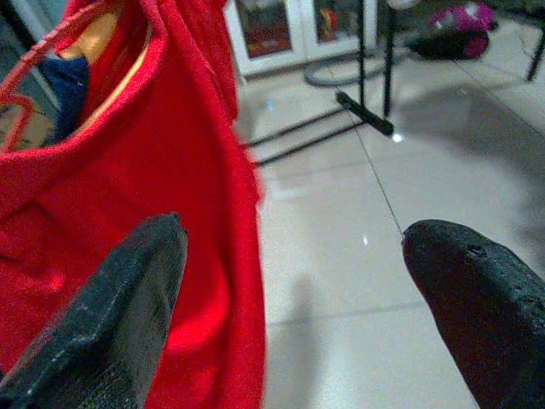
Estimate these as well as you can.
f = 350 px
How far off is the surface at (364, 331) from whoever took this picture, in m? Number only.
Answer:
0.785
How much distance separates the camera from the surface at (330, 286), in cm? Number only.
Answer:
87.8
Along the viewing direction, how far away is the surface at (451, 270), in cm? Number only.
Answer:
7.9
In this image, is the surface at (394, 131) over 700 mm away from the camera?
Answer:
Yes.
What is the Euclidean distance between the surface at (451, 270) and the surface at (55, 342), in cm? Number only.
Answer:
8.1
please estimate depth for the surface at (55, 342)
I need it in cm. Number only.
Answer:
5.5
